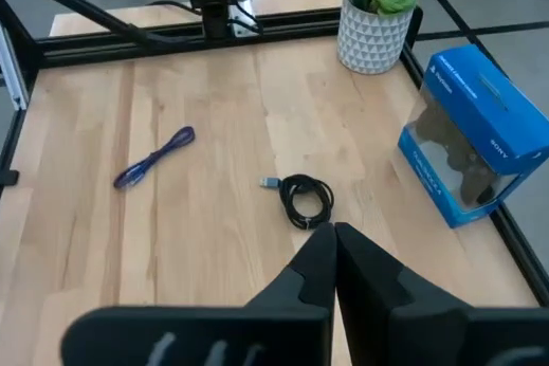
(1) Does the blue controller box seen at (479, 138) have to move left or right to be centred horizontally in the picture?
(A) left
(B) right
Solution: (A) left
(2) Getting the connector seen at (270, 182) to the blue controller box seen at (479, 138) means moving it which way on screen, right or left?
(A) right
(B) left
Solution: (A) right
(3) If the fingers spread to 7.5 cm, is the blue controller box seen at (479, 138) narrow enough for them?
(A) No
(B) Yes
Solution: (A) No
